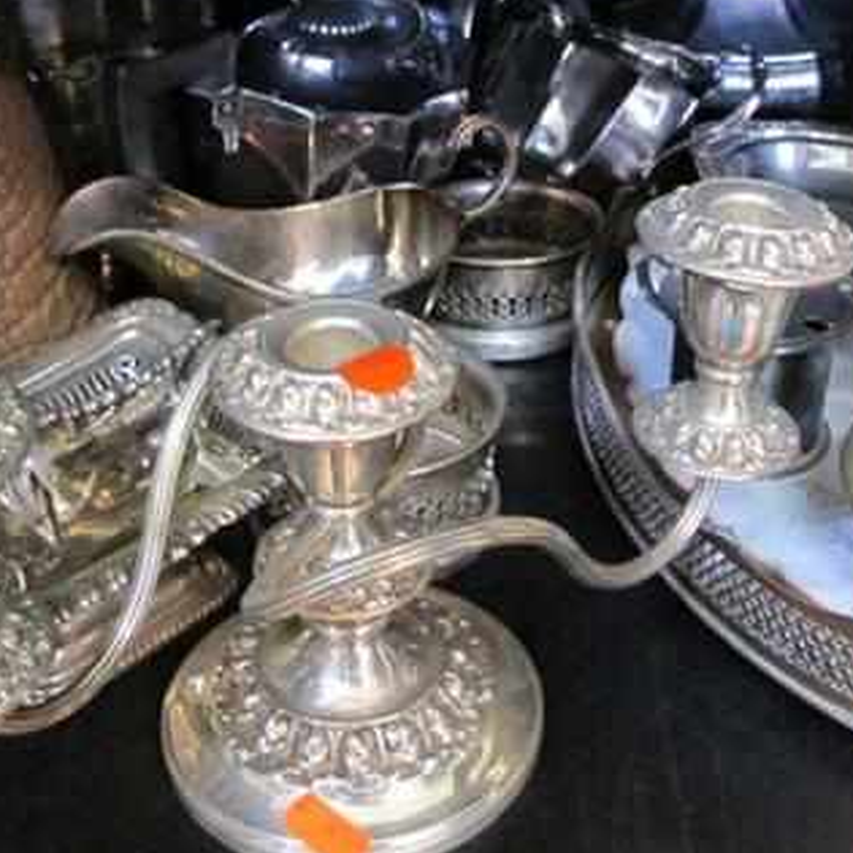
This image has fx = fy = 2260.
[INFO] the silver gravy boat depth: 93.6 cm
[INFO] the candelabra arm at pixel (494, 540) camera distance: 68.9 cm
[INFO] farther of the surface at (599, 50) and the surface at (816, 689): the surface at (599, 50)
